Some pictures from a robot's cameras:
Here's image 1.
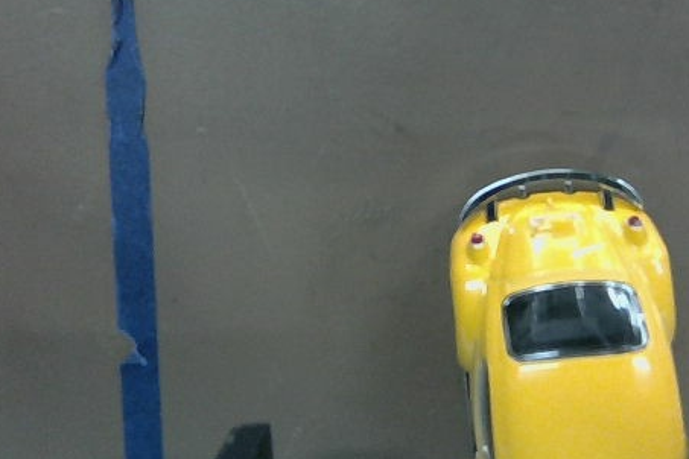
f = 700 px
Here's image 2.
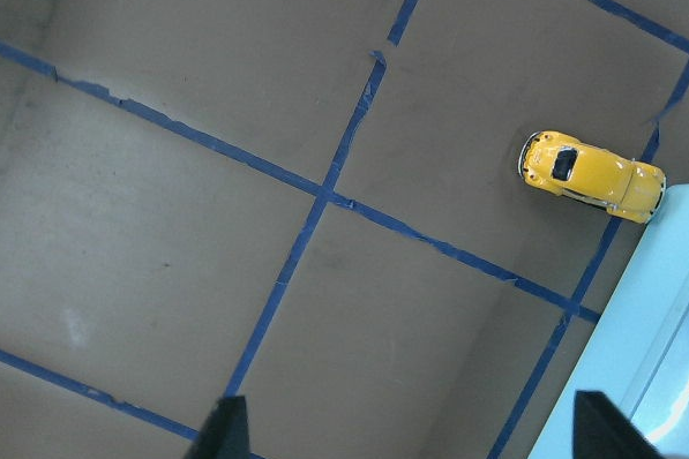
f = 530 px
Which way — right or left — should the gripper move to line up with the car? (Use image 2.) right
